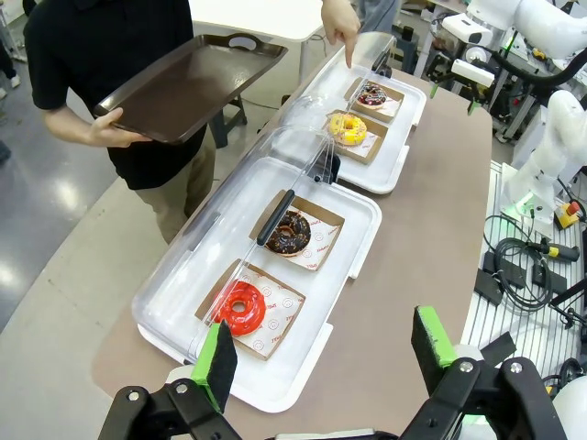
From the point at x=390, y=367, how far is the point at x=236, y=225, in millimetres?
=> 409 mm
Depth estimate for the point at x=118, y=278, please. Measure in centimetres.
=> 151.3 cm
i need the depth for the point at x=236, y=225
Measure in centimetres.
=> 67.2 cm
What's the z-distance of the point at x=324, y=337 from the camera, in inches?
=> 22.1 in
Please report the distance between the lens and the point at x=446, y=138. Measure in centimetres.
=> 97.7 cm
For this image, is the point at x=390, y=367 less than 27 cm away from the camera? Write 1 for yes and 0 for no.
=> 0
